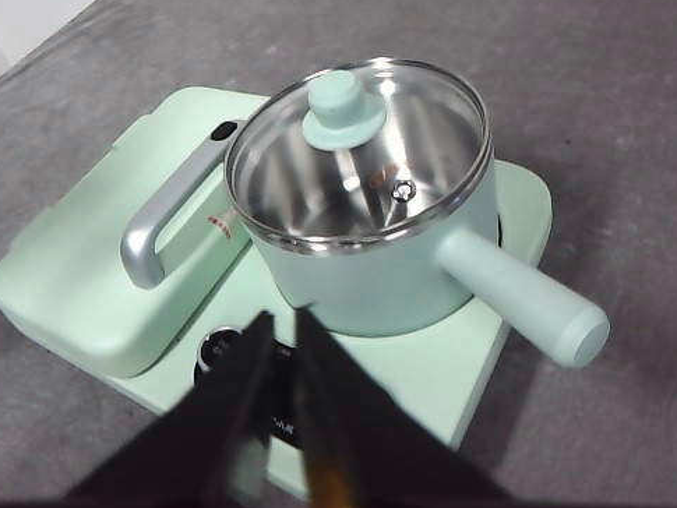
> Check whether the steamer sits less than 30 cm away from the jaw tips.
yes
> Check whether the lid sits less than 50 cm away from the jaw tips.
yes
